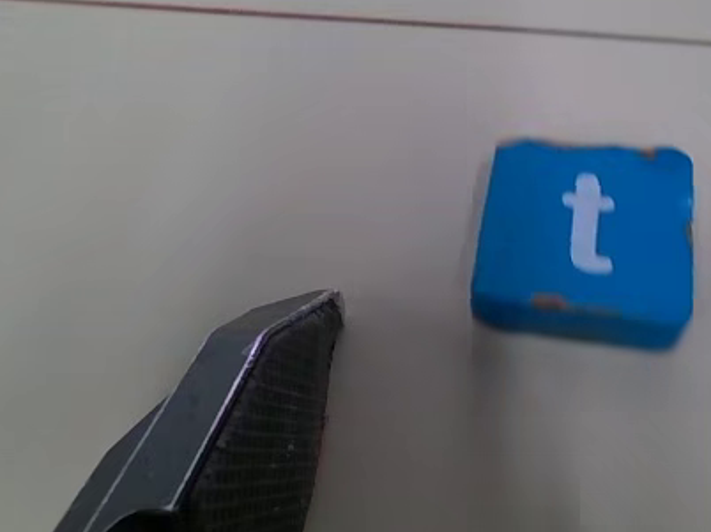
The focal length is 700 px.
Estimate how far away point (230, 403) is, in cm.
6.6
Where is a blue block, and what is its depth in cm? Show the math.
Pixel: (582, 257)
Edge pixels: (480, 238), (692, 250)
Apparent span = √((692 - 480)² + (250 - 238)²) = 212 px
Physical span ≈ 3.1 cm
Distance = focal length × physical span / apparent span = 700 × 3.1 / 212 = 10.2 cm
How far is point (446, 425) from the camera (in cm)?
9.8
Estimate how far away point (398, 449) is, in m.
0.096
